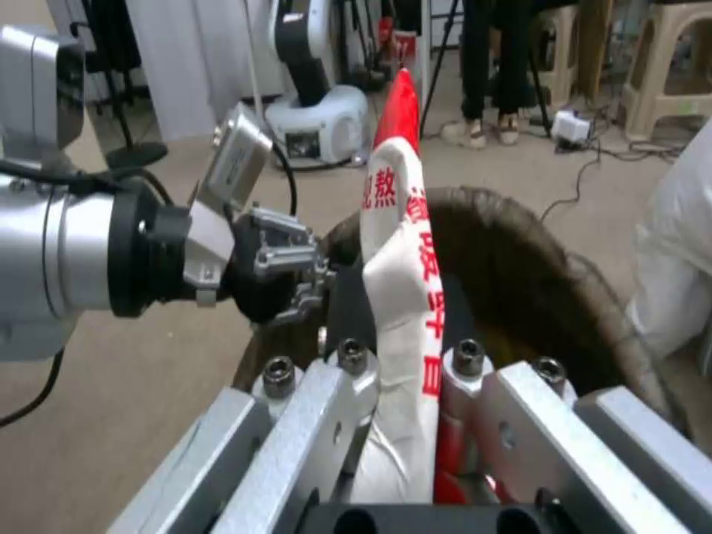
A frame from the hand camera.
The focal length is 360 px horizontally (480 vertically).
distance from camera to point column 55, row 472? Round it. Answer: about 0.74 m
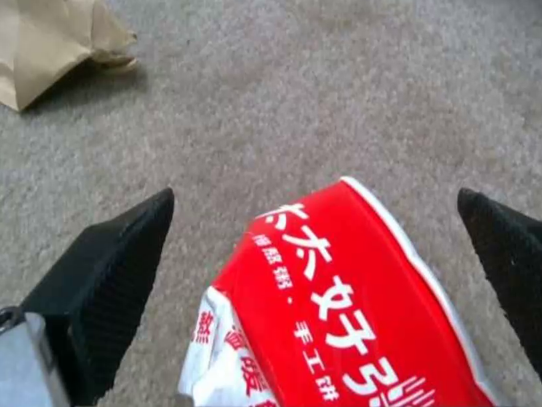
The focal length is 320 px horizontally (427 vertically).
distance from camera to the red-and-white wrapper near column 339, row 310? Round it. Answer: about 0.14 m
